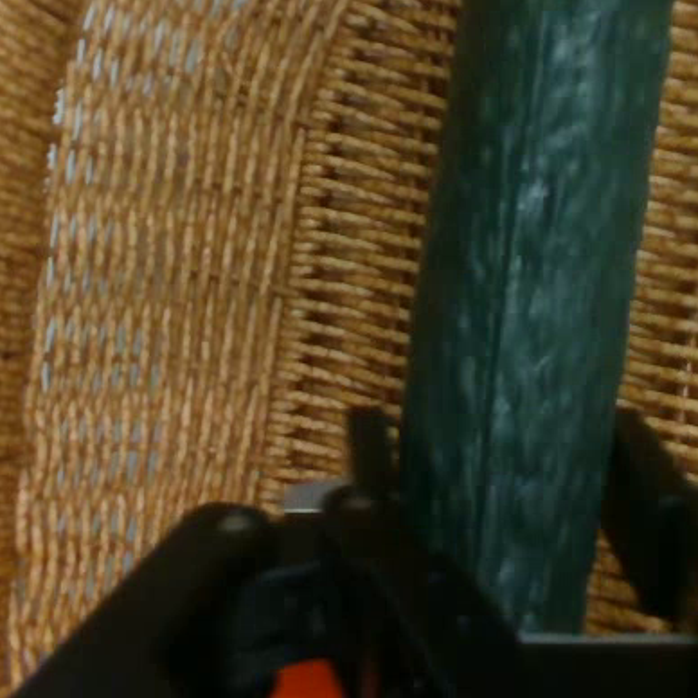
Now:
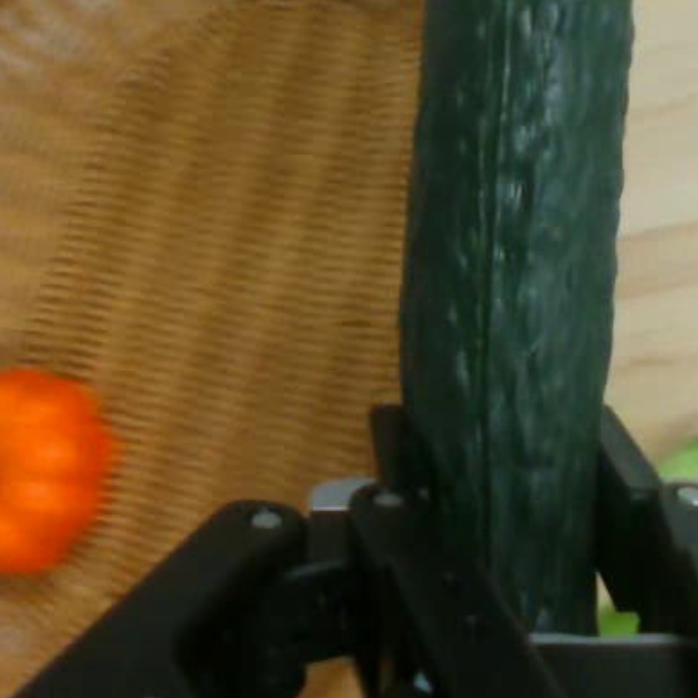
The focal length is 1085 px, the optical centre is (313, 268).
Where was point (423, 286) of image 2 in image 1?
moved
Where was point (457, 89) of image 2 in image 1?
moved
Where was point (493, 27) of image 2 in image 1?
moved
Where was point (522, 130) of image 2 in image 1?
moved
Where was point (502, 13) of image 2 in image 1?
moved
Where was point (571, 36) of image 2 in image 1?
moved
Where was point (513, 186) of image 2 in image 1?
moved
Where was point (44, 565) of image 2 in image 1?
out of view
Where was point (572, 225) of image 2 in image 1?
moved
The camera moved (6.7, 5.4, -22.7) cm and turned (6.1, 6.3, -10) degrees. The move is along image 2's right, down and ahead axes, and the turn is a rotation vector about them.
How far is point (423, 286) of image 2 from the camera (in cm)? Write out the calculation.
Match in image 1: it moved, so can't triangulate
Depth: about 15.6 cm
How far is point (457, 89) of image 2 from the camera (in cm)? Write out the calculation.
Match in image 1: it moved, so can't triangulate
Depth: about 15.3 cm
